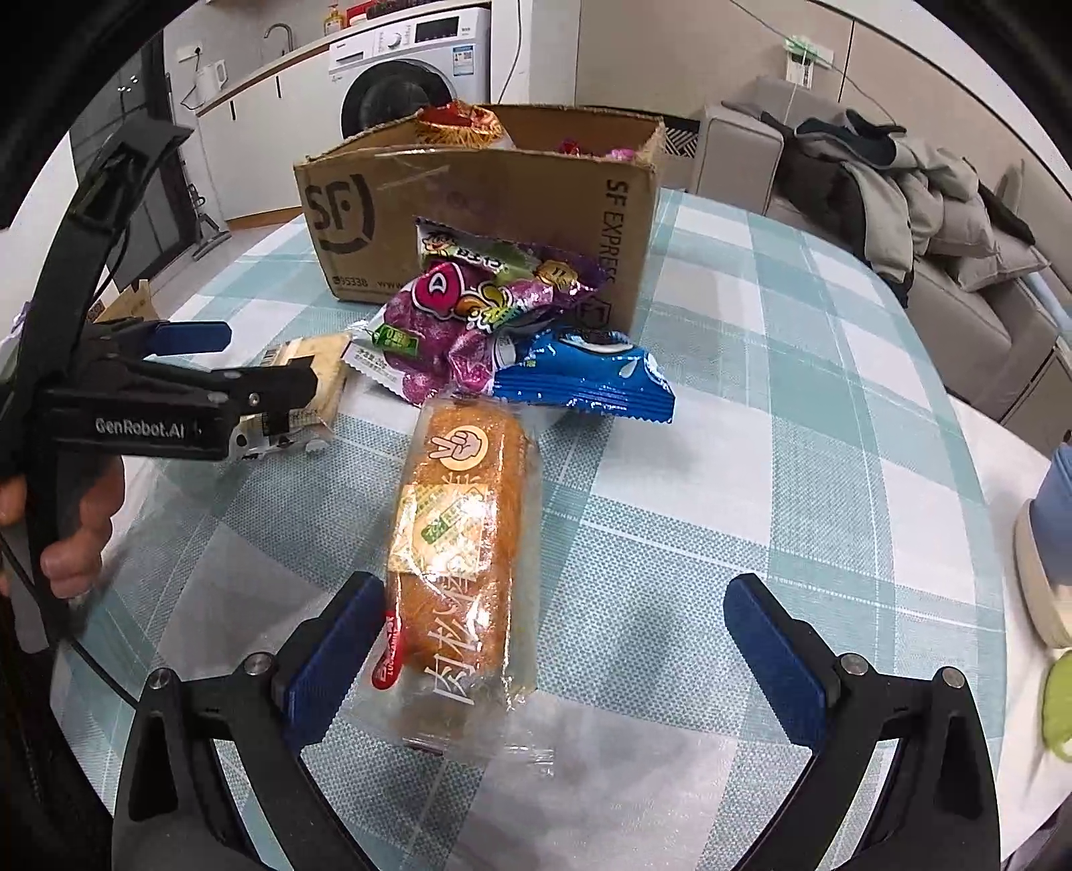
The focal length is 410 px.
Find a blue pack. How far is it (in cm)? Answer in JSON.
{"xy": [571, 367], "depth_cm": 14.6}
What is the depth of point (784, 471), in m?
0.163
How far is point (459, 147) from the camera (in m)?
0.132
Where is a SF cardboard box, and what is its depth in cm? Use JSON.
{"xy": [362, 191], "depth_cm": 15.6}
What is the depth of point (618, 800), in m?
0.091
